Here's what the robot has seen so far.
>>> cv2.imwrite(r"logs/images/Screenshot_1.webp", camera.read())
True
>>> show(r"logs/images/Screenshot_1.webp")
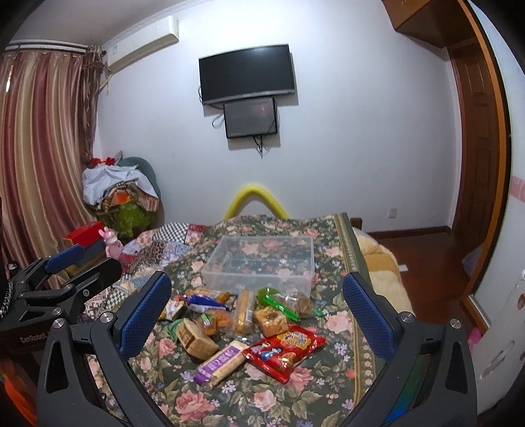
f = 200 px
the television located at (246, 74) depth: 121 centimeters
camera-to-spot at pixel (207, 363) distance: 27 centimeters
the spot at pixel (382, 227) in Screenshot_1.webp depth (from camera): 157 centimeters
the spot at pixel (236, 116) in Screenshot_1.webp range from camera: 134 centimeters
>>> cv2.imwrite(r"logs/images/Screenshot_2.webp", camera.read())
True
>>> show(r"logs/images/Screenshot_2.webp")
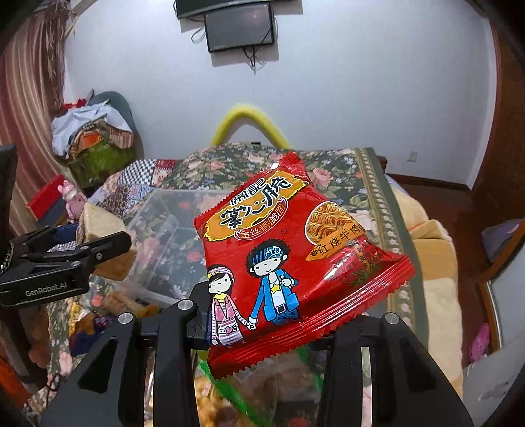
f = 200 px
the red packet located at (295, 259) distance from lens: 8 centimeters
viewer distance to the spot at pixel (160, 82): 105 centimeters
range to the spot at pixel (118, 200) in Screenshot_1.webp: 132 centimeters
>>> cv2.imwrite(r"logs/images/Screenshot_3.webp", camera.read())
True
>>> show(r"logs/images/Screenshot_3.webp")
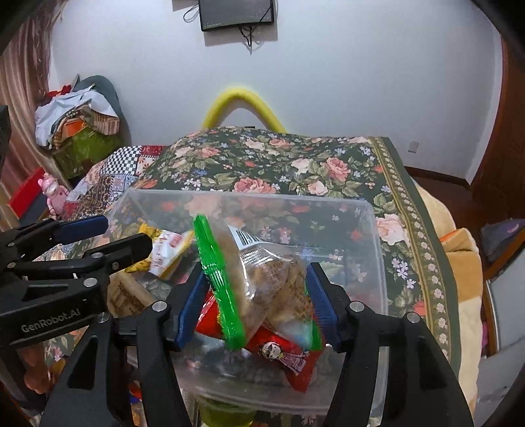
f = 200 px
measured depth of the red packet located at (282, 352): 12 centimeters
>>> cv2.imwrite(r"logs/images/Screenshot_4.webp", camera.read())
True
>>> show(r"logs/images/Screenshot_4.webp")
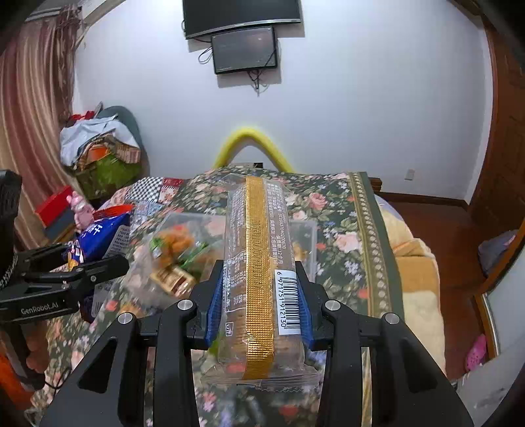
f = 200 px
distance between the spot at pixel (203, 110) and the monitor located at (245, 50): 51 centimeters
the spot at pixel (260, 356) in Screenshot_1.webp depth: 28 centimeters
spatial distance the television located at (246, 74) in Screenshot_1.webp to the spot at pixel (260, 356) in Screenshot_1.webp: 157 centimeters
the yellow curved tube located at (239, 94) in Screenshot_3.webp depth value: 102 centimeters
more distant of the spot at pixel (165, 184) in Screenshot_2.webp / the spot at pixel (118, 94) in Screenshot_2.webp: The spot at pixel (118, 94) in Screenshot_2.webp
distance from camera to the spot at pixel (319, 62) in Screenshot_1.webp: 114 centimeters
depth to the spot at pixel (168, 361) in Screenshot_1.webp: 29 centimeters
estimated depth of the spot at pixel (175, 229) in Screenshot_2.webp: 32 centimeters
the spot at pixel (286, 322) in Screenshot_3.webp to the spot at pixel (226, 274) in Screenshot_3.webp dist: 6 centimeters
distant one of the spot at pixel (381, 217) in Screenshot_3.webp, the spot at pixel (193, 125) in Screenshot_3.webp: The spot at pixel (193, 125) in Screenshot_3.webp
